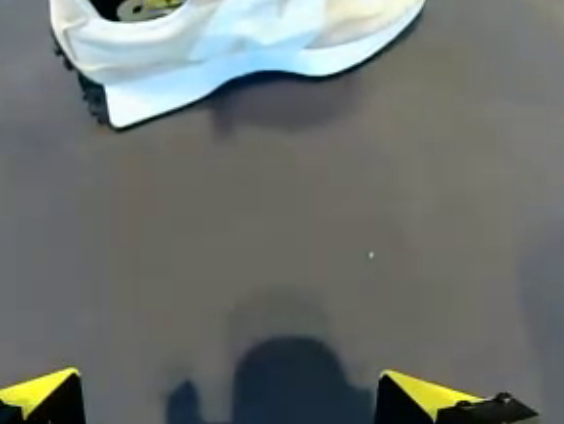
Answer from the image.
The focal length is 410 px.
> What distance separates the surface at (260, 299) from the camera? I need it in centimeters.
25.0
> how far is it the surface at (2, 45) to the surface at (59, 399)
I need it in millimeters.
388
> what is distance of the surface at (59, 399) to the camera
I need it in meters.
0.075
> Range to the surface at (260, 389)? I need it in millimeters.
235
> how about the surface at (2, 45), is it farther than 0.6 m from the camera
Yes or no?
no
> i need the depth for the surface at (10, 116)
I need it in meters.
0.290
